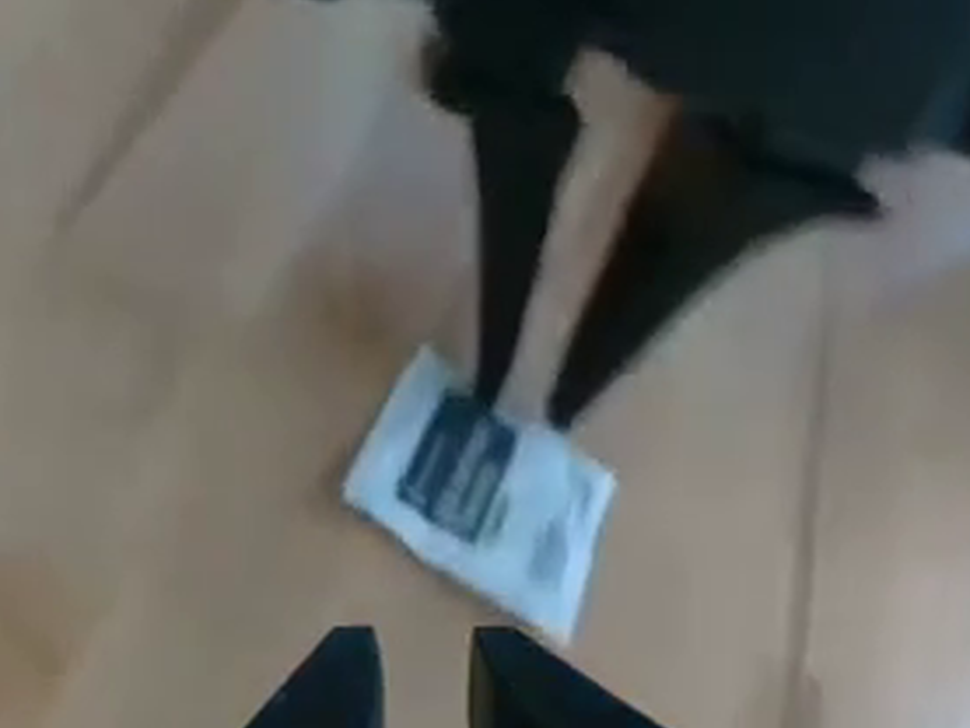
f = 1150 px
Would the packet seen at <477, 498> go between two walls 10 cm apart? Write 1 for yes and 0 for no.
1
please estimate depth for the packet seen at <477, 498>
245 mm
